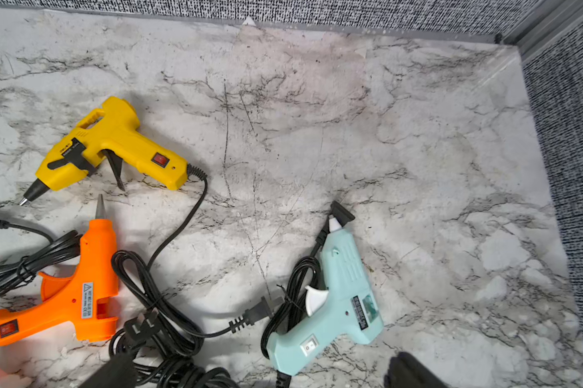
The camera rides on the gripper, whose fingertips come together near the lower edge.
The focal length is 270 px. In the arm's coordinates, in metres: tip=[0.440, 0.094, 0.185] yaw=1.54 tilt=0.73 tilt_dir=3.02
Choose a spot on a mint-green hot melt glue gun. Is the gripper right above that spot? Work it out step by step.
Mint-green hot melt glue gun: at (342, 310)
Spot straight below the gripper: (250, 326)
Gap right in the image ~ 0.084 m
Gap up in the image ~ 0.015 m
Image right, in the arm's axes = (cos(yaw), sin(yaw)) = (cos(1.54), sin(1.54)) = (0.031, 1.000)
Image up, in the arm's axes = (-sin(yaw), cos(yaw)) = (-1.000, 0.031)
Move = gap right * image right + gap up * image up = 0.084 * (0.031, 1.000) + 0.015 * (-1.000, 0.031) = (-0.012, 0.084) m
Target = tip + move = (0.440, 0.094) + (-0.012, 0.084) = (0.428, 0.178) m
Length of the move = sqrt((-0.012)**2 + 0.084**2) = 0.085 m
Lined up (within 0.02 m)? 0.085 >= 0.02, so no
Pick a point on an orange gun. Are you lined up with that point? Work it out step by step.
Orange gun: at (75, 297)
Spot straight below the gripper: (250, 326)
Gap right in the image ~ -0.155 m
Gap up in the image ~ 0.022 m
Image right, in the arm's axes = (cos(yaw), sin(yaw)) = (cos(1.54), sin(1.54)) = (0.031, 1.000)
Image up, in the arm's axes = (-sin(yaw), cos(yaw)) = (-1.000, 0.031)
Move = gap right * image right + gap up * image up = -0.155 * (0.031, 1.000) + 0.022 * (-1.000, 0.031) = (-0.027, -0.154) m
Target = tip + move = (0.440, 0.094) + (-0.027, -0.154) = (0.413, -0.060) m
Length of the move = sqrt((-0.027)**2 + (-0.154)**2) = 0.156 m
Lined up (within 0.02 m)? 0.156 >= 0.02, so no
